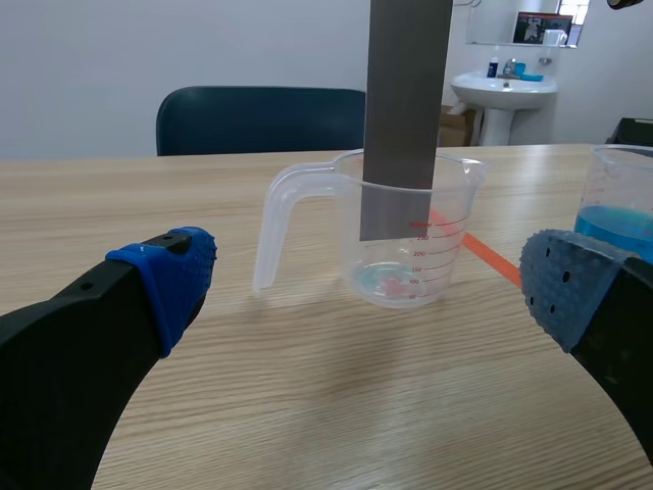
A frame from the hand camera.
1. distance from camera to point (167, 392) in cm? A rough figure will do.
19 cm.
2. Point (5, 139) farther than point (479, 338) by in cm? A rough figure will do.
60 cm.
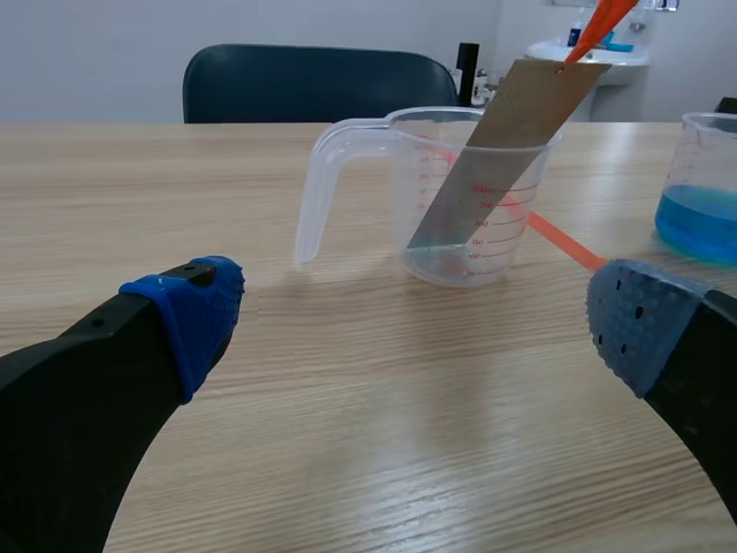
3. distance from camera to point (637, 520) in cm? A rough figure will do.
15 cm.
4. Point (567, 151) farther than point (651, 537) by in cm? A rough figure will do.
42 cm.
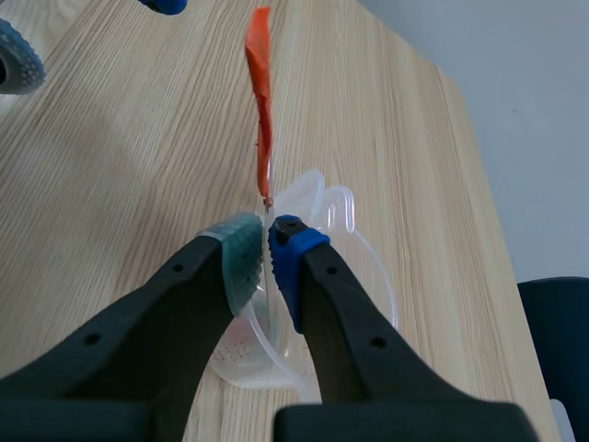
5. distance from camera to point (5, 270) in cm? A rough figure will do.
18 cm.
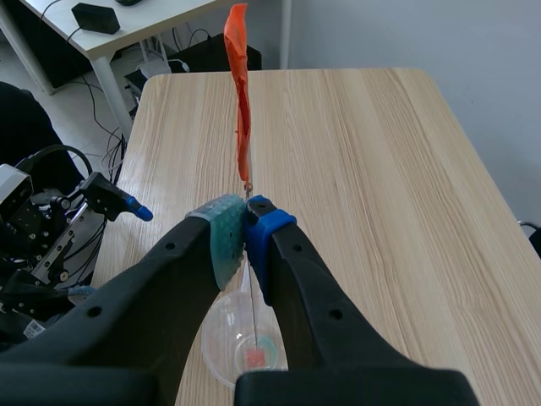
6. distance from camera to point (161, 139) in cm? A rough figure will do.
58 cm.
